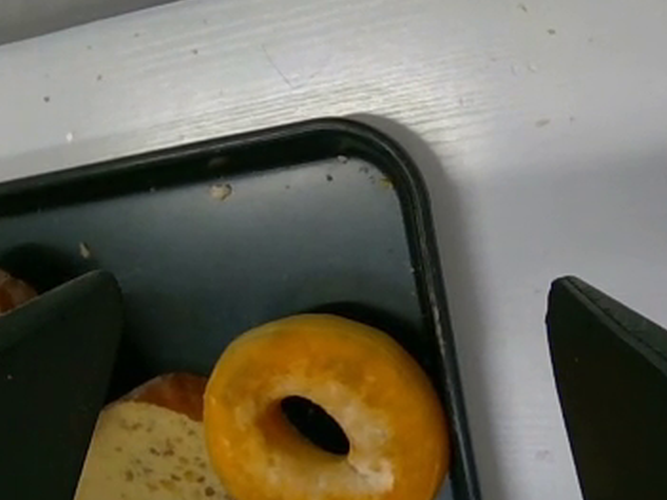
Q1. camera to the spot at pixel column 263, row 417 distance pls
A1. roughly 29.6 centimeters

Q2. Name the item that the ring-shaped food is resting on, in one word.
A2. Tray

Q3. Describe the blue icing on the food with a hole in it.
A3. The food with a hole isn't blue; it is orange-yellow with a paler patch around the hole.

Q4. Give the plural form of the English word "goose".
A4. Geese

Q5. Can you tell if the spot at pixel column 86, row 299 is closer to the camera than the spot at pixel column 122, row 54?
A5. yes

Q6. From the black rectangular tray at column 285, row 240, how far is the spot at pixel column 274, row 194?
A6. roughly 2.0 centimeters

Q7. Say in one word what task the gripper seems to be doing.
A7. Grasping

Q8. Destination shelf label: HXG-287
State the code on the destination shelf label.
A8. HXG-287

